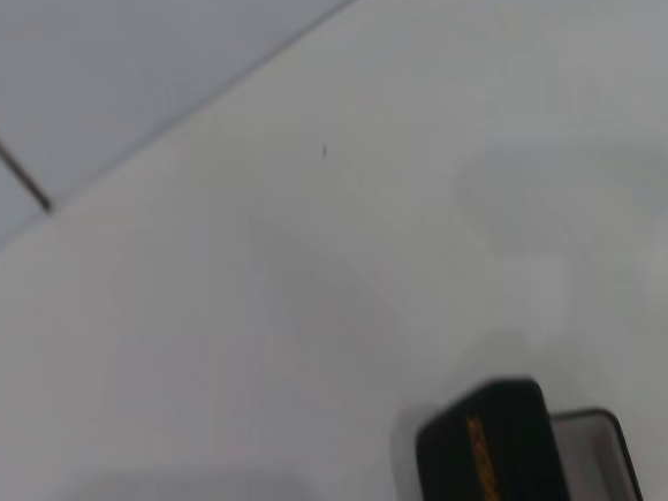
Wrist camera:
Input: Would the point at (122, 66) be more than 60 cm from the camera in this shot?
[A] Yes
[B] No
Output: B
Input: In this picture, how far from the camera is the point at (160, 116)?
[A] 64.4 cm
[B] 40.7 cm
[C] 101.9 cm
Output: B
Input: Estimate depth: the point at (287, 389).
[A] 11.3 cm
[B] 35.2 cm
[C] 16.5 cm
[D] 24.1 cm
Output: B
